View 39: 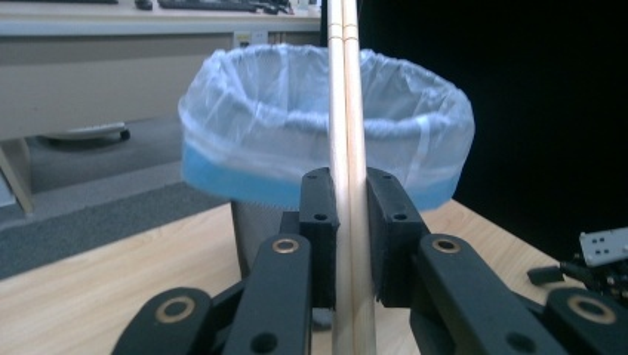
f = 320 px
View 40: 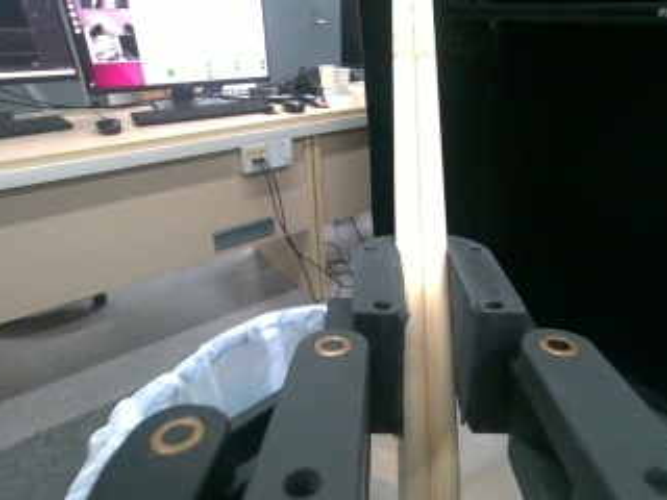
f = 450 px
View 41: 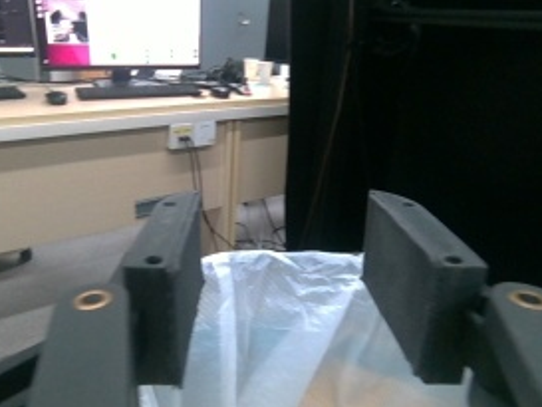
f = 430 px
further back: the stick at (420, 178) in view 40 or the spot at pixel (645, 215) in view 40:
The spot at pixel (645, 215) in view 40.
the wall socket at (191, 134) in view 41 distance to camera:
147 cm.
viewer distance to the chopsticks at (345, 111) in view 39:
13 cm.
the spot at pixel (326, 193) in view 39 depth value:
9 cm.
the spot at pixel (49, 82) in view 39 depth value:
116 cm.
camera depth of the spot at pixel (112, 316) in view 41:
6 cm.
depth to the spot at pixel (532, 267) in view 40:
132 cm.
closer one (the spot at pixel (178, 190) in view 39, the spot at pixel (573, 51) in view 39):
The spot at pixel (573, 51) in view 39.
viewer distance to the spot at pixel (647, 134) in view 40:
94 cm.
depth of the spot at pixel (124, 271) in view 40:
140 cm.
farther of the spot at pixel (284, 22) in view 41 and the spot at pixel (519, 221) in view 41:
The spot at pixel (284, 22) in view 41.
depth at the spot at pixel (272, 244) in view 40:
210 cm.
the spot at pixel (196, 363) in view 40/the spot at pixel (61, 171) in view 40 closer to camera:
The spot at pixel (196, 363) in view 40.
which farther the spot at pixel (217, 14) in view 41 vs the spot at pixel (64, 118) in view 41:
The spot at pixel (217, 14) in view 41.
